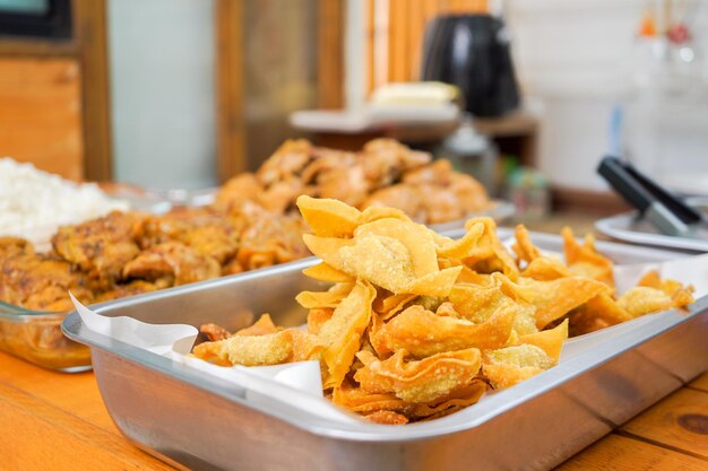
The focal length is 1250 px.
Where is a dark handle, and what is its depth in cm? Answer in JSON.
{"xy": [624, 183], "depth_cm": 108.0}
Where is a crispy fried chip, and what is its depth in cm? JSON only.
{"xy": [443, 331], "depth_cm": 67.4}
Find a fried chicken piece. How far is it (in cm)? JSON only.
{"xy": [193, 232], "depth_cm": 92.7}
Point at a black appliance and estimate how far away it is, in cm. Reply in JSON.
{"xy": [473, 61], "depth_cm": 249.2}
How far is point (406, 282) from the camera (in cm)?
70.6
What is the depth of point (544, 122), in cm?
290.9
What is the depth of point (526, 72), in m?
2.93
